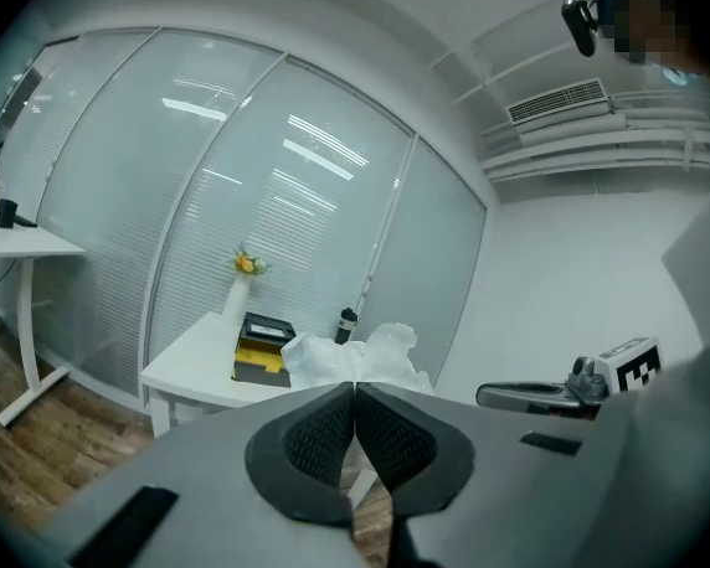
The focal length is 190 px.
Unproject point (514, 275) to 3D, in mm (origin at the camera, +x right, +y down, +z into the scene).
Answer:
(1412, -81, 1374)

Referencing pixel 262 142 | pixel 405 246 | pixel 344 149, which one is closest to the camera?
pixel 262 142

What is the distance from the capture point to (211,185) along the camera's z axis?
721mm

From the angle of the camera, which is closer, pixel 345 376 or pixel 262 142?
pixel 345 376

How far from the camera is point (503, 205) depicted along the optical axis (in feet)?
5.426

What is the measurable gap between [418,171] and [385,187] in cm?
37.4

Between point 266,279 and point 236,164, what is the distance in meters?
0.617

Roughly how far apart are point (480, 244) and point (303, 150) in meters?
1.749

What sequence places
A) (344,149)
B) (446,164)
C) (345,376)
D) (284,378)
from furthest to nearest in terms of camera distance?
(446,164) → (344,149) → (284,378) → (345,376)

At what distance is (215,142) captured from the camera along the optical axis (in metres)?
0.690

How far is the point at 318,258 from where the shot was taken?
0.998 m

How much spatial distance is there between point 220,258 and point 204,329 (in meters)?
0.379

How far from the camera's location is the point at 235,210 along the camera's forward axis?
788 mm

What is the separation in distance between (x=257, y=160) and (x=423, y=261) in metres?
1.224

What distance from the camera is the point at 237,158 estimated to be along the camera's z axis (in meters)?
0.758

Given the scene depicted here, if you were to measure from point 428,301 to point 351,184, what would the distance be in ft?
3.271

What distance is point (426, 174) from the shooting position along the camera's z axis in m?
1.299

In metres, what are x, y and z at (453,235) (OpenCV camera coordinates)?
(0.838, -0.421, 1.470)

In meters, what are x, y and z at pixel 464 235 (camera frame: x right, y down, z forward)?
(0.996, -0.451, 1.543)

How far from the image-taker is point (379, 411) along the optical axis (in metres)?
0.077

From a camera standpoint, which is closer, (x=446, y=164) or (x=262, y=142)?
(x=262, y=142)

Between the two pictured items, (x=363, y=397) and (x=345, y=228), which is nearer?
(x=363, y=397)

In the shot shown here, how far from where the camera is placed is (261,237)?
859 mm
